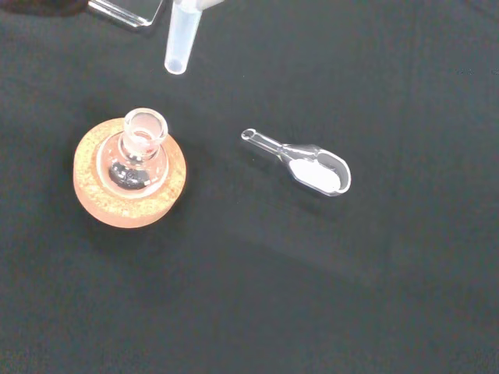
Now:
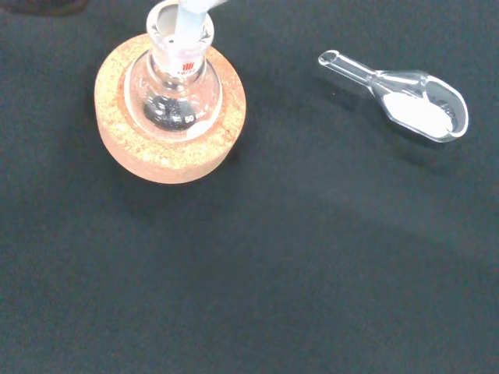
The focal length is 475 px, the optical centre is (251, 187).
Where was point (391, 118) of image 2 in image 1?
[295, 178]
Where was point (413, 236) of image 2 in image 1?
[310, 266]
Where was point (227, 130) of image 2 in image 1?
[171, 189]
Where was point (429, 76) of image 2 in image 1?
[321, 149]
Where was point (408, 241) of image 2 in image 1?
[306, 270]
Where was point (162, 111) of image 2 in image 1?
[124, 176]
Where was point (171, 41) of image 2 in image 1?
[134, 134]
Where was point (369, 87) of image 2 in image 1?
[279, 156]
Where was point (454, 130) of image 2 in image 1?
[340, 187]
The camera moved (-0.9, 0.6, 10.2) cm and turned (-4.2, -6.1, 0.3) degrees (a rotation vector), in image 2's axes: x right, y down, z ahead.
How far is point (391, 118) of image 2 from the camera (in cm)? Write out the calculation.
Same point in image 1: (295, 178)
Lens distortion: small
Corrected for the turn = (295, 178) rotated by (4.2, 6.1, -0.3) degrees = (347, 142)
Parallax in x = 347 - 391 = -44 px
Pixels from centre = 347 - 251 = 96 px
Depth = (focal length * move right - pixels from centre * move ahead) / parallax = (475 * (-0.9) - 96 * 10.2) / (-44) = (-427.5 - 979.2) / (-44) = -1406.7 / (-44) = 32.0 cm
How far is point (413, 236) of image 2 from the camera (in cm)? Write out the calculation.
Same point in image 1: (310, 266)
Lens distortion: small
Corrected for the turn = (310, 266) rotated by (4.2, 6.1, -0.3) degrees = (362, 231)
Parallax in x = 362 - 413 = -51 px
Pixels from centre = 362 - 251 = 111 px
Depth = (focal length * move right - pixels from centre * move ahead) / parallax = (475 * (-0.9) - 111 * 10.2) / (-51) = (-427.5 - 1132.2) / (-51) = -1559.7 / (-51) = 30.6 cm
